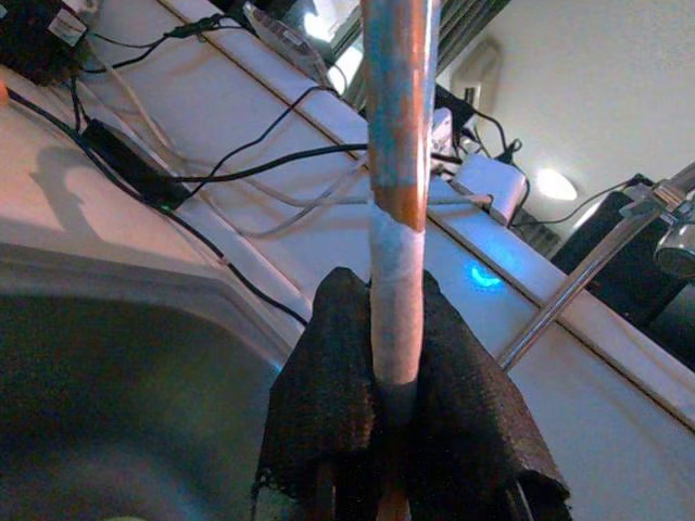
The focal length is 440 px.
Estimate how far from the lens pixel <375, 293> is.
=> 62 mm
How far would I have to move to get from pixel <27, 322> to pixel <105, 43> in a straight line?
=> 523 mm
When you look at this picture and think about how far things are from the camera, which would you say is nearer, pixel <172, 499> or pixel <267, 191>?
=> pixel <172, 499>
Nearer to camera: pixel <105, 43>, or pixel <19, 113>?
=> pixel <19, 113>
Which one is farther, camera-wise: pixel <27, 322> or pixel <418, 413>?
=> pixel <27, 322>
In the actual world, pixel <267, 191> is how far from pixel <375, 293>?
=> 459 mm
